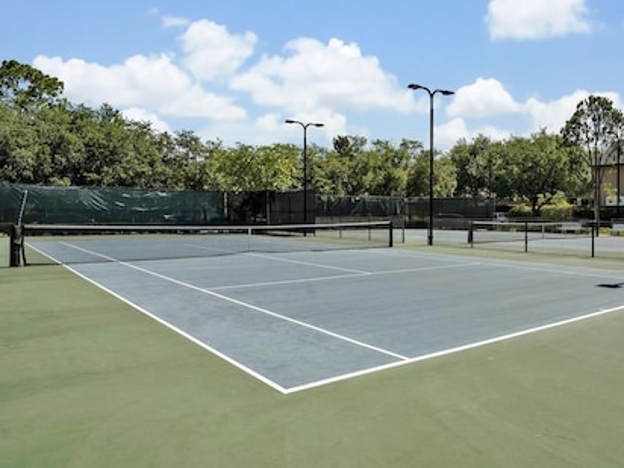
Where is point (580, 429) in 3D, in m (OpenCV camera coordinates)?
(2.04, 1.48, 3.85)

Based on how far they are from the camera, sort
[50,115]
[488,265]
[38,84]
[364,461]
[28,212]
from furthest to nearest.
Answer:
[38,84] > [50,115] > [28,212] > [488,265] > [364,461]

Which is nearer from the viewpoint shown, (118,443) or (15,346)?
(118,443)

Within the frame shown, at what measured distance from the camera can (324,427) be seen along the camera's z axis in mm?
4074

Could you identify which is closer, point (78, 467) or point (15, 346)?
point (78, 467)

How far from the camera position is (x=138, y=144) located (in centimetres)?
4681

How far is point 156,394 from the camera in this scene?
497cm

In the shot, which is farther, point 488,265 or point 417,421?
point 488,265

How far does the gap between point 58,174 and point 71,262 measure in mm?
28662

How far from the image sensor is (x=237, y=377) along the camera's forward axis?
533 cm

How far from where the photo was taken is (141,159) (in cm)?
4590

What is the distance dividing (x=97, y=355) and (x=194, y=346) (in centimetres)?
106

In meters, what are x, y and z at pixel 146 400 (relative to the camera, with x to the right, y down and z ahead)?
(-1.43, 1.45, 4.82)

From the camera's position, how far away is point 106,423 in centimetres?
434

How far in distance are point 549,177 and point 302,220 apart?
3144cm

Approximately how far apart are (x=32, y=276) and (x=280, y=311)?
8217 millimetres

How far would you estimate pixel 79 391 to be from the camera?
514cm

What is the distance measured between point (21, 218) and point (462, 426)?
3187 centimetres

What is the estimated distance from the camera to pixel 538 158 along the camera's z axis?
52025 millimetres

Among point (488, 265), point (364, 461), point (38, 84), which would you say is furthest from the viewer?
point (38, 84)

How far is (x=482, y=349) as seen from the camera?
20.0 feet

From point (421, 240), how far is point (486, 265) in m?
12.7

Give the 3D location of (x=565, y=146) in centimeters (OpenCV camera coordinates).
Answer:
(2443, -844, 4801)
